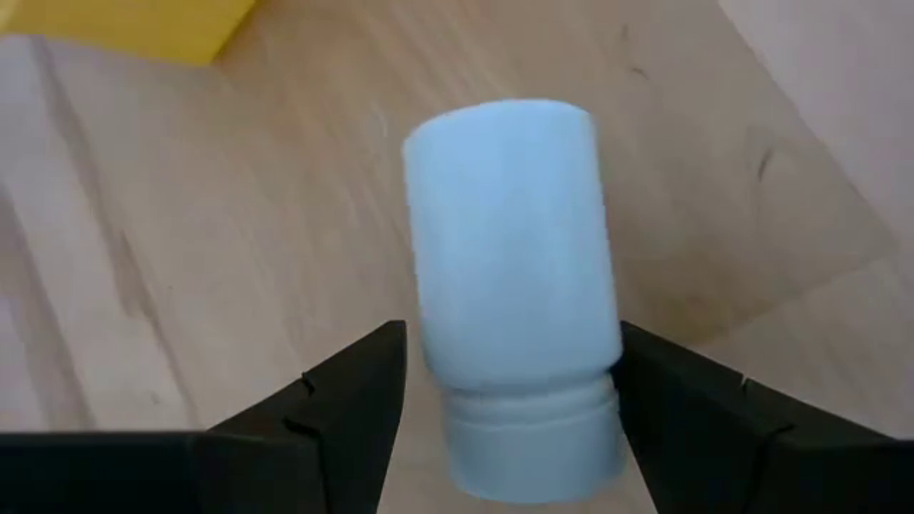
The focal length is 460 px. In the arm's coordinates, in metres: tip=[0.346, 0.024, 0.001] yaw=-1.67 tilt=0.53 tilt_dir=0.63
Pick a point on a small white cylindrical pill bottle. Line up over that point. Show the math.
Small white cylindrical pill bottle: at (514, 286)
Going straight down, the gripper lands at: (504, 339)
Error right in the picture ≈ 0.011 m
Error up in the picture ≈ 0.013 m
Picture right, in the arm's axes = (cos(yaw), sin(yaw)) = (cos(-1.67), sin(-1.67)) = (-0.099, -0.995)
Picture up, in the arm's axes = (-sin(yaw), cos(yaw)) = (0.995, -0.099)
Move = error right · picture right + error up · picture up = 0.011 · (-0.099, -0.995) + 0.013 · (0.995, -0.099) = (0.012, -0.012) m
Goal = tip + move = (0.346, 0.024) + (0.012, -0.012) = (0.358, 0.012) m
Length of the move = √(0.012² + (-0.012)²) = 0.017 m
Already lined up (within 0.02 m)? 0.017 < 0.02, so yes
